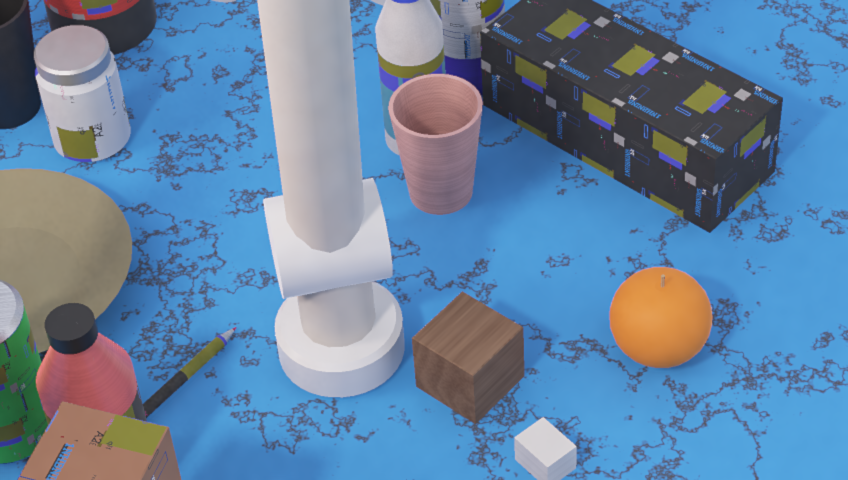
Q: How far off is the cup at column 443, row 156 from whoever took this picture? Reply in plain English.
A: The depth is 1.39 m.
Q: the depth at pixel column 643, row 102? Reply in plain English.
A: That's 1.40 m.
Q: what is distance of pixel column 555, row 73 to the camera
Reply in plain English.
A: Roughly 1.43 m.
Q: please estimate depth for pixel column 503, row 41
Reply in plain English.
A: Pixel column 503, row 41 sits about 1.46 m away.
Q: What is the distance between the camera and pixel column 845, row 198? Reply in plain English.
A: It's about 1.43 m away.
Q: The jar at column 81, row 93 is how far from the camera? Reply in plain English.
A: It's 1.44 m away.
